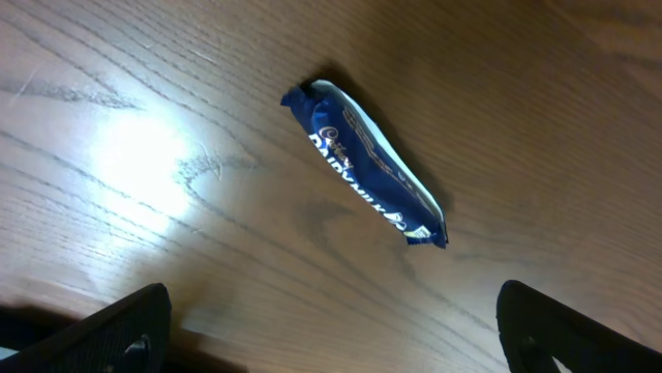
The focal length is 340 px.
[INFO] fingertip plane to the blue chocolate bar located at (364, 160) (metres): 0.131
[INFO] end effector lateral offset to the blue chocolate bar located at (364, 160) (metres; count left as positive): -0.023
